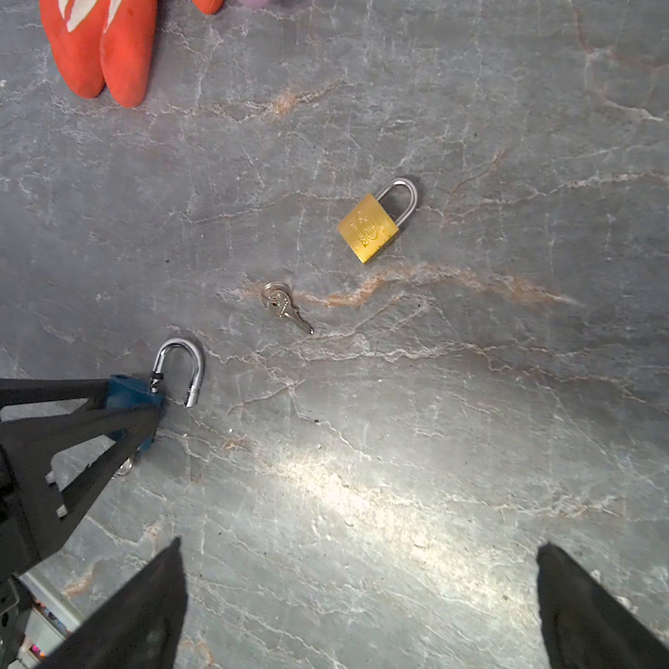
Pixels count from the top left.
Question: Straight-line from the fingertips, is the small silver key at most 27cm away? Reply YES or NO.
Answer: YES

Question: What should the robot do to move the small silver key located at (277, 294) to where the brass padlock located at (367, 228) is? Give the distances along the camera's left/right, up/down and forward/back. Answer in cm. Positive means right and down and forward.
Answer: +5.1, -2.8, -2.6

